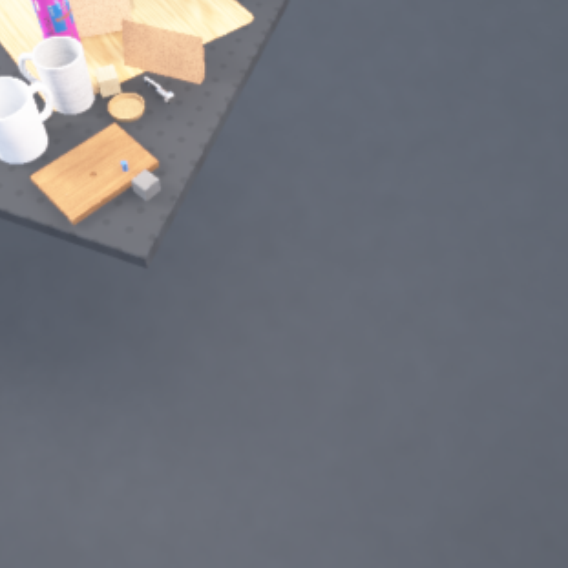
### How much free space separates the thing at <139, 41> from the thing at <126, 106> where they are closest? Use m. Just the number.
0.064

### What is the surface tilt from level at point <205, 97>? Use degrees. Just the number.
0

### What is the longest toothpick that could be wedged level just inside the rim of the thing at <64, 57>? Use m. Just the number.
0.066

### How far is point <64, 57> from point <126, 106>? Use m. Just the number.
0.115

